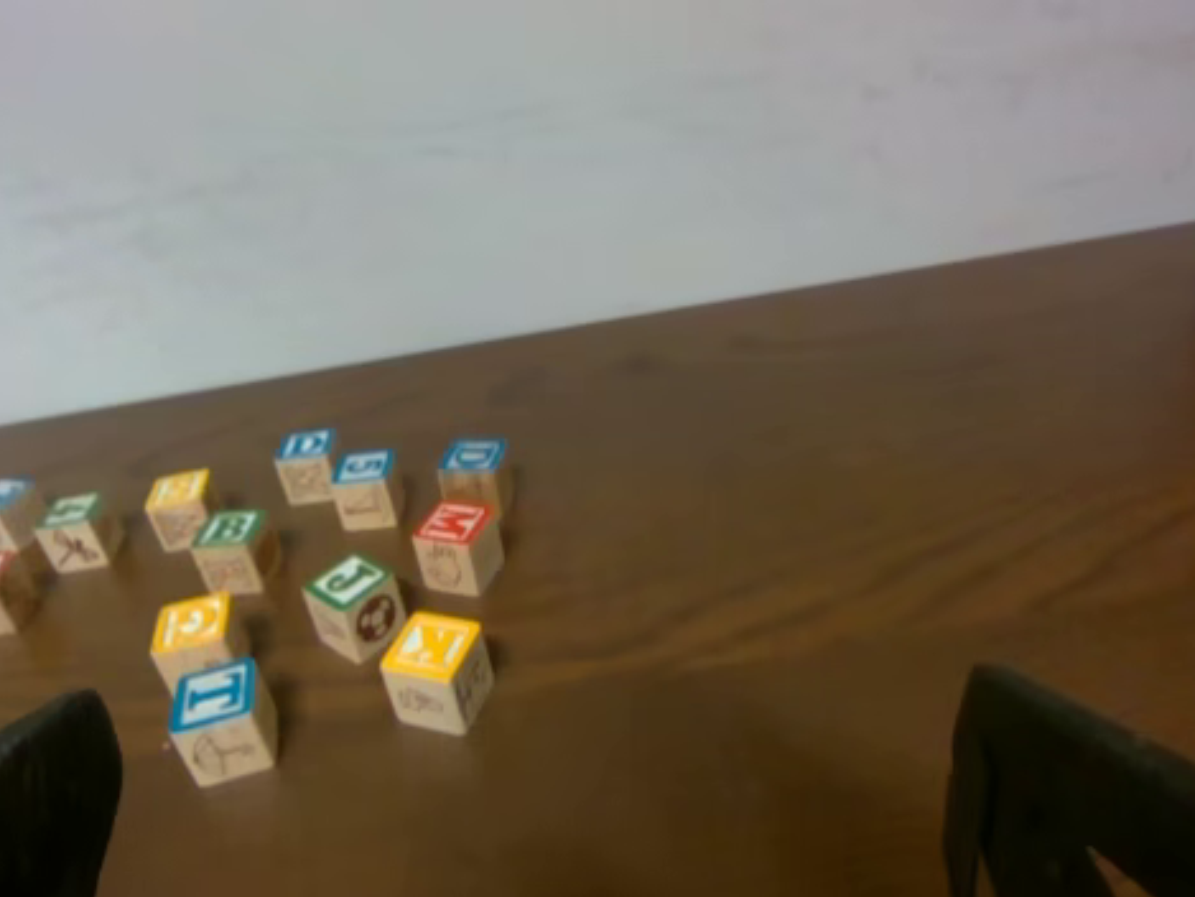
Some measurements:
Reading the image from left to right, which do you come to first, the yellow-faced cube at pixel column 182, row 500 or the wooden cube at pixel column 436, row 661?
The yellow-faced cube.
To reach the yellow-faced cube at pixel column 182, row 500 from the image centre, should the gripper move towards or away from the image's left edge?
Towards.
